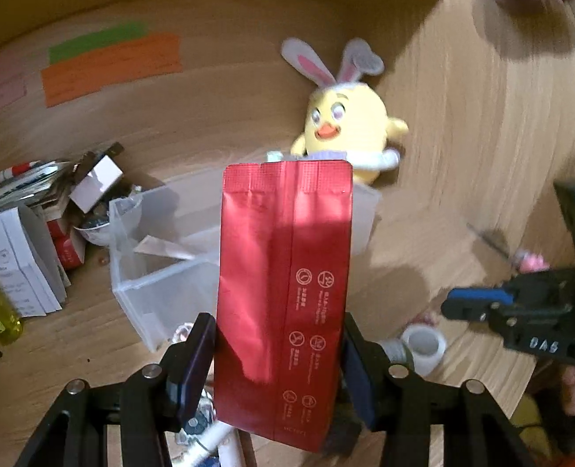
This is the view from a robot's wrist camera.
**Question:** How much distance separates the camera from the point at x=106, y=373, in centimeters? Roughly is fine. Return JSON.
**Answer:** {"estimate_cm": 17}

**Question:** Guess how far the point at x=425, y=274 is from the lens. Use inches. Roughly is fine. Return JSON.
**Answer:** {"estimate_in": 11}

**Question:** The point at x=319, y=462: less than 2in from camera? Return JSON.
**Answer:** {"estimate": false}

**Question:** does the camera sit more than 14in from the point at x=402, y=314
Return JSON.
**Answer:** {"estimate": false}

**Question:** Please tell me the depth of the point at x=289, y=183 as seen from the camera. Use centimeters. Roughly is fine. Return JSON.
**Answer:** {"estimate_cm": 10}

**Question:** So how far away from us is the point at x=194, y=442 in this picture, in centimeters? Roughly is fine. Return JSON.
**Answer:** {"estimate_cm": 12}

